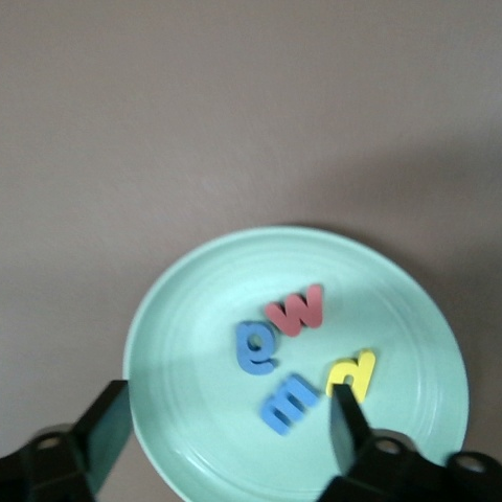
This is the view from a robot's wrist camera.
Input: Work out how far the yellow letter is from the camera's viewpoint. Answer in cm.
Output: 23.9cm
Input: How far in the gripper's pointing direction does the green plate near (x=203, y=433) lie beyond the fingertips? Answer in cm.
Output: 9.9cm
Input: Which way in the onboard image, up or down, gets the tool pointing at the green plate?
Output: down
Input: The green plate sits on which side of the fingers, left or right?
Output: left
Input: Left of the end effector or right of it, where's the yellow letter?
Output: right
